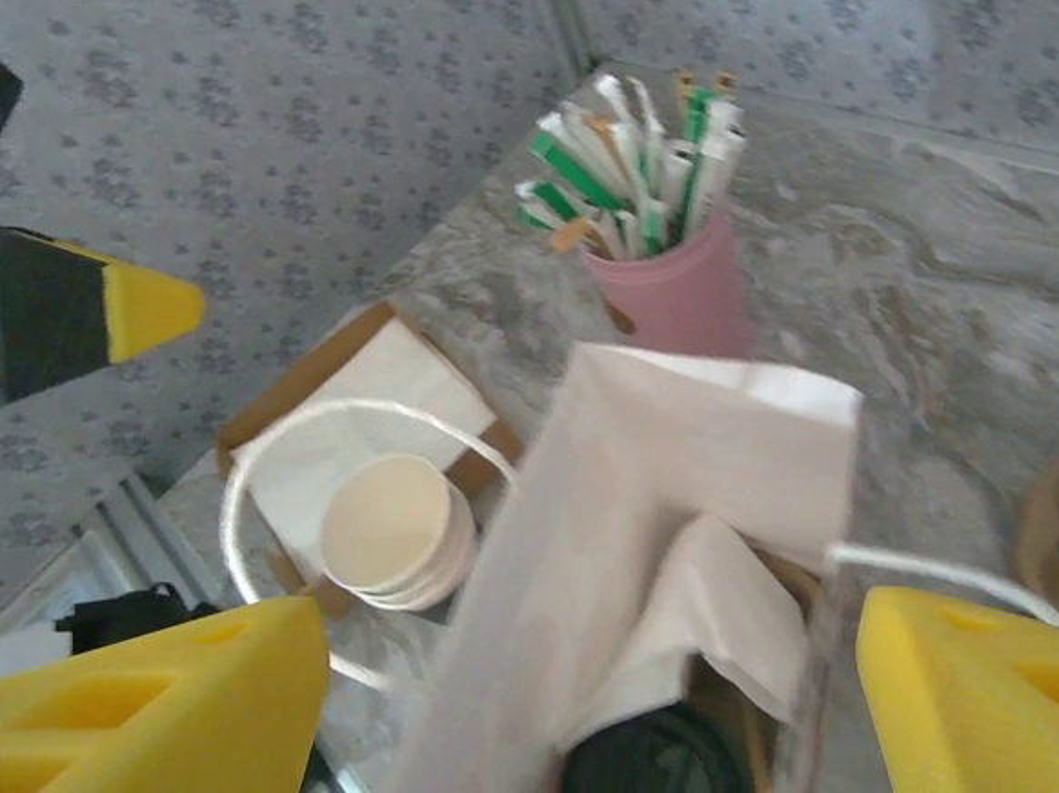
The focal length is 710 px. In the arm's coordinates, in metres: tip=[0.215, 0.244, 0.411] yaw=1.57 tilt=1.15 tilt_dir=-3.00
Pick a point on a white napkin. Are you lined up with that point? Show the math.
White napkin: at (716, 624)
Going straight down, the gripper lands: below the picture
Error right in the picture ≈ -0.016 m
Error up in the picture ≈ 0.078 m
Picture right, in the arm's axes = (cos(yaw), sin(yaw)) = (cos(1.57), sin(1.57)) = (0.001, 1.000)
Picture up, in the arm's axes = (-sin(yaw), cos(yaw)) = (-1.000, 0.001)
Move = error right × picture right + error up × picture up = -0.016 × (0.001, 1.000) + 0.078 × (-1.000, 0.001) = (-0.078, -0.016) m
Target = tip + move = (0.215, 0.244) + (-0.078, -0.016) = (0.137, 0.228) m
Distance to move = √((-0.078)² + (-0.016)²) = 0.080 m
Lined up (within 0.02 m)? 0.080 ≥ 0.02, so no
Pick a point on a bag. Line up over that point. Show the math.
Bag: at (674, 466)
Going straight down, the gripper lands: below the picture
Error right in the picture ≈ -0.025 m
Error up in the picture ≈ 0.151 m
Picture right, in the arm's axes = (cos(yaw), sin(yaw)) = (cos(1.57), sin(1.57)) = (0.001, 1.000)
Picture up, in the arm's axes = (-sin(yaw), cos(yaw)) = (-1.000, 0.001)
Move = error right × picture right + error up × picture up = -0.025 × (0.001, 1.000) + 0.151 × (-1.000, 0.001) = (-0.151, -0.025) m
Target = tip + move = (0.215, 0.244) + (-0.151, -0.025) = (0.064, 0.219) m
Distance to move = √((-0.151)² + (-0.025)²) = 0.153 m
Already lined up (within 0.02 m)? 0.153 ≥ 0.02, so no
